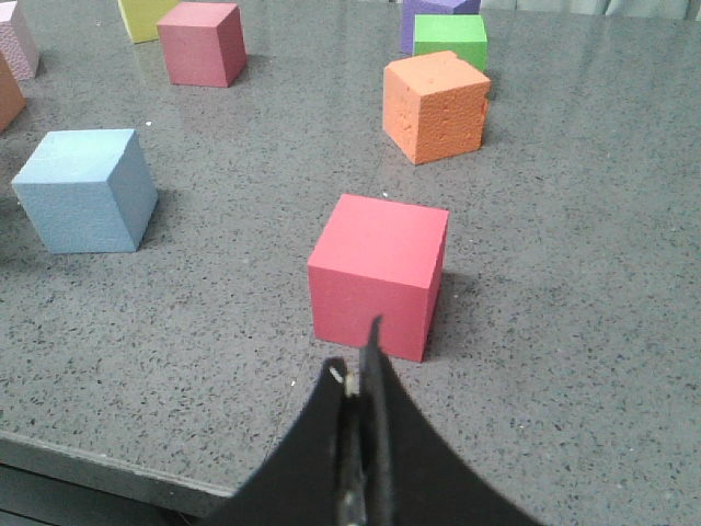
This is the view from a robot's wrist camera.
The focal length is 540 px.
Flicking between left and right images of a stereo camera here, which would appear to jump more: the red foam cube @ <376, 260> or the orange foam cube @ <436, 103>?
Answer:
the red foam cube
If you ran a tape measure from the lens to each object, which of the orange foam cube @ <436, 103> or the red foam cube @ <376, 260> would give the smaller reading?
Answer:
the red foam cube
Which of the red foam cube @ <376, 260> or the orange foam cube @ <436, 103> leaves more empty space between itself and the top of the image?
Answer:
the red foam cube
